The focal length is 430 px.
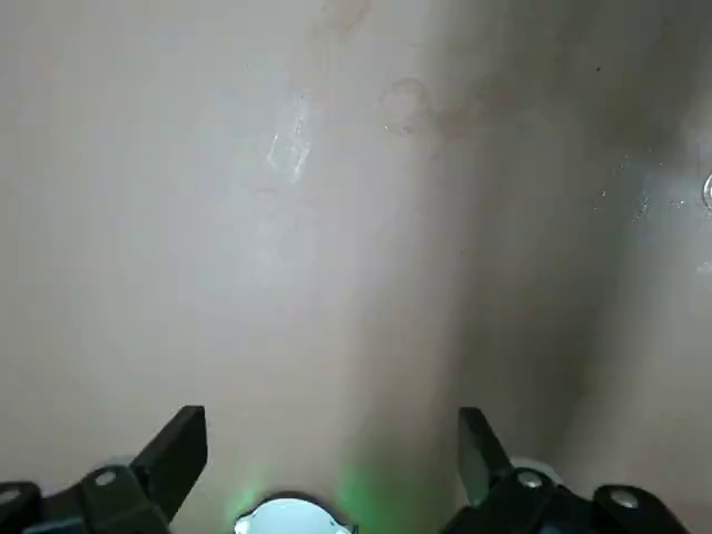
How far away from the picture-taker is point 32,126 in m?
0.479

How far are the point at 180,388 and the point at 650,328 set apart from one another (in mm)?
630

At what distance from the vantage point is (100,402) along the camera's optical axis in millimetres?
630

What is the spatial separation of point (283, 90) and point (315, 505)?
1.962 ft

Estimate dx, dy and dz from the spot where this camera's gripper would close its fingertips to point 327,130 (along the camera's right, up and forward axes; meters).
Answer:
(-0.024, 0.204, 0.308)

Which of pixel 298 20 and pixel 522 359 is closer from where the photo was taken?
pixel 298 20

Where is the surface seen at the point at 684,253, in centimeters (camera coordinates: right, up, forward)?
(37.8, 2.3, 49.5)

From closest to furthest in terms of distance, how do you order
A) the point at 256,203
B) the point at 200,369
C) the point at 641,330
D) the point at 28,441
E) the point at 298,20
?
the point at 298,20
the point at 256,203
the point at 641,330
the point at 200,369
the point at 28,441

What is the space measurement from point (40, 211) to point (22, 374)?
0.261 metres

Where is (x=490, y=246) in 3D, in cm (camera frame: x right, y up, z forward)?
(15.5, 3.1, 50.5)

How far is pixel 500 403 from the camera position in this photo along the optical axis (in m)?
0.591

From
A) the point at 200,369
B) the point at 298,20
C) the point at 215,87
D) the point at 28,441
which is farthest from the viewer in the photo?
the point at 28,441

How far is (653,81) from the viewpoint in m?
0.428

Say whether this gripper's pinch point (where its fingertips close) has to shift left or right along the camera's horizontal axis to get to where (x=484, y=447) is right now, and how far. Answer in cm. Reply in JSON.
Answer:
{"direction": "right", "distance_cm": 4.1}

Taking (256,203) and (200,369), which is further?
(200,369)

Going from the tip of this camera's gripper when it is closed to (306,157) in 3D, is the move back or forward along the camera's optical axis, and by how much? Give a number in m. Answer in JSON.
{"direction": "forward", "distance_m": 0.321}

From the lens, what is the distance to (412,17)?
0.418 meters

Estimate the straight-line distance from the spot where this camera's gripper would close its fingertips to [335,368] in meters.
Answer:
0.435

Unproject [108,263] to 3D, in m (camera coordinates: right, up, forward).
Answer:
(-0.315, 0.013, 0.541)

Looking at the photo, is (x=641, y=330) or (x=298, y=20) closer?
(x=298, y=20)

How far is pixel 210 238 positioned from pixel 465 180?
12.04 inches

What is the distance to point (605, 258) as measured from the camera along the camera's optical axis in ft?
1.650

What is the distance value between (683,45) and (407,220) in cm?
31.5

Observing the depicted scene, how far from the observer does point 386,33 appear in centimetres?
42.5

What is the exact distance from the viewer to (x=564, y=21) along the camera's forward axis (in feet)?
1.353

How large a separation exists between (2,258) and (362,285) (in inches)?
18.08

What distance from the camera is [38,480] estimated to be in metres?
0.701
